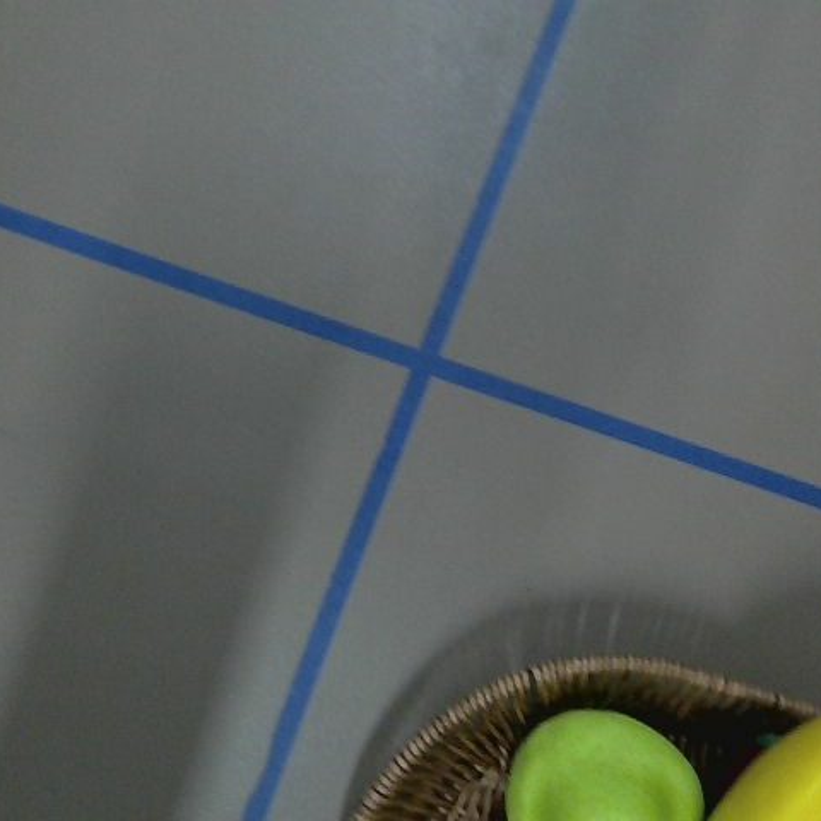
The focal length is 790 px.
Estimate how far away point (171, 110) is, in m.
0.329
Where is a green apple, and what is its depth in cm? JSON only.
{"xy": [592, 765], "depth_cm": 26.7}
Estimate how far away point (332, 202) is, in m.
0.332
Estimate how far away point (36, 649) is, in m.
0.305
